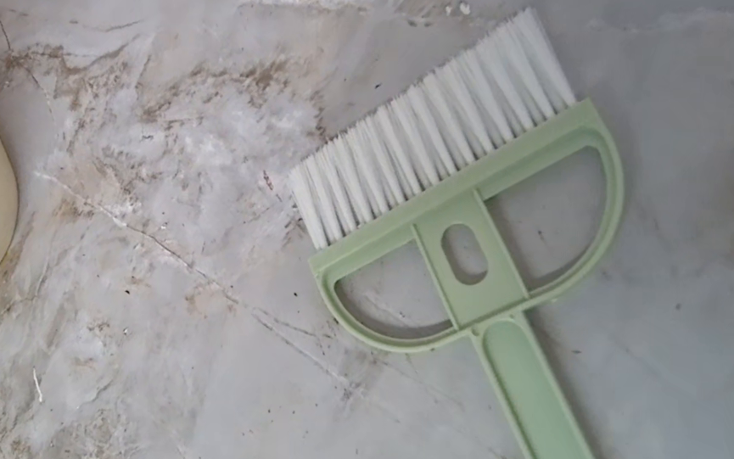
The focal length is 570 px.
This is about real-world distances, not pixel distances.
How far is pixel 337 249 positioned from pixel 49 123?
20.7 centimetres

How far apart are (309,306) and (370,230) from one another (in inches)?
1.56

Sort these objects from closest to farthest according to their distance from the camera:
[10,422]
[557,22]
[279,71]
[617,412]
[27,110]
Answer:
[617,412] → [557,22] → [279,71] → [10,422] → [27,110]

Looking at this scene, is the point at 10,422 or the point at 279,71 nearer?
the point at 279,71

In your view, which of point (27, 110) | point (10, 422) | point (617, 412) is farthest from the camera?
point (27, 110)

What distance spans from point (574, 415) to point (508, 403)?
0.019m

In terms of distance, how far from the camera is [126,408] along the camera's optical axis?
262 mm

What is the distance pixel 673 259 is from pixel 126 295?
226mm

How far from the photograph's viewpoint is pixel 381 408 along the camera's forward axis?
0.713 ft

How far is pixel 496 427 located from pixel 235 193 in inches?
5.47

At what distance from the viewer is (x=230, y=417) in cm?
24.0

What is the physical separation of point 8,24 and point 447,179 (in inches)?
12.15

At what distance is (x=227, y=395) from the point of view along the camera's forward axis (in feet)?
0.794

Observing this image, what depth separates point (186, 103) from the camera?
27.3 centimetres

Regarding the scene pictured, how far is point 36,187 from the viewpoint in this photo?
12.19 inches

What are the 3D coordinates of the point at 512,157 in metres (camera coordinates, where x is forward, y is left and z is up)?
(0.209, -0.046, 0.022)

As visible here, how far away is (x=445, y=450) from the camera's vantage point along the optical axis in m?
0.207

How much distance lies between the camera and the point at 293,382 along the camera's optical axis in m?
0.232

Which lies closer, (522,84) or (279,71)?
(522,84)

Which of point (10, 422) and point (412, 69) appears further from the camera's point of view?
point (10, 422)

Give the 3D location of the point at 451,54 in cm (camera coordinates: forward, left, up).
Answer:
(22.7, -2.8, 6.1)

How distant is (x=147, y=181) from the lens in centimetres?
27.7

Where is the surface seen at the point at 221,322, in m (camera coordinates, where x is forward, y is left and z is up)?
(0.249, 0.067, -0.040)
